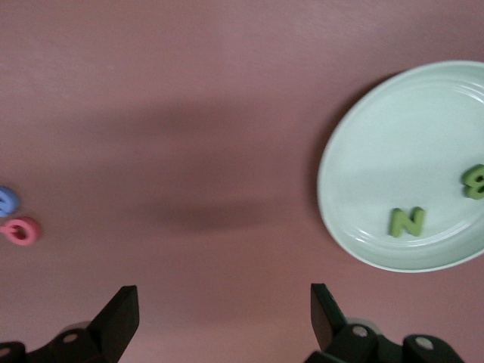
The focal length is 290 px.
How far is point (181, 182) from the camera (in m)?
0.294
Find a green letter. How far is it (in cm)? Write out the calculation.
Location: (401, 221)
Edges: (390, 222), (423, 221)
Span in the image = √((423 - 390)² + (222 - 221)²) = 33 px
Actual span ≈ 3.1 cm
Depth = focal length × actual span / span in the image = 290 × 3.1 / 33 = 27.2 cm
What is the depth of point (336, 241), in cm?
28.2
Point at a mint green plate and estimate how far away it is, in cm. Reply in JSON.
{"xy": [401, 151], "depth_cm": 27.2}
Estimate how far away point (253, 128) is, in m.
0.273
